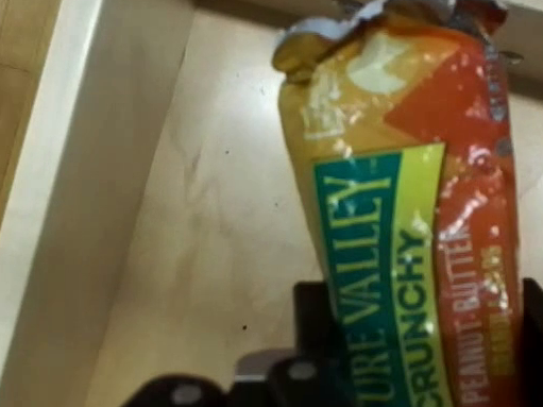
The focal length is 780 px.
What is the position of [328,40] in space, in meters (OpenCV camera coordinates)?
(0.011, -0.030, 0.147)

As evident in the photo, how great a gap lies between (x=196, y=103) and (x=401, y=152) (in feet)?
0.605

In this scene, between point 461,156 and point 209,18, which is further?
point 209,18

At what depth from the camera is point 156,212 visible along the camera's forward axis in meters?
0.319

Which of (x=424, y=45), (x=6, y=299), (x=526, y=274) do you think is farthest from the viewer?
(x=526, y=274)

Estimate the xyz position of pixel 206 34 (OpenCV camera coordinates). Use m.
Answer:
(-0.026, -0.068, 0.317)

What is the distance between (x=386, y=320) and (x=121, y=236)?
18.1cm

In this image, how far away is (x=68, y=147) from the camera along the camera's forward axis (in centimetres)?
23.4

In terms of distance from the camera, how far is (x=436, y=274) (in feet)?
0.475

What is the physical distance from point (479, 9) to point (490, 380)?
0.233ft

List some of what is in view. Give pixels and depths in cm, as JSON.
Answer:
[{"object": "orange-wrapped granola bar", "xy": [408, 244], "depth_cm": 14.5}, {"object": "pulled-out drawer", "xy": [84, 171], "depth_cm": 25.1}]

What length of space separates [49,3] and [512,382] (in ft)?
3.356

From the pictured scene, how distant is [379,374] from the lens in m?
0.149

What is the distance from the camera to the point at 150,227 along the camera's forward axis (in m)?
0.320

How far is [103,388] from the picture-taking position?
0.322 metres

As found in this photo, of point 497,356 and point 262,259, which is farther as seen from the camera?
point 262,259

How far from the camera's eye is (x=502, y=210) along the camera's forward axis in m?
0.146

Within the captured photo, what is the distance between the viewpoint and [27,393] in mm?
257
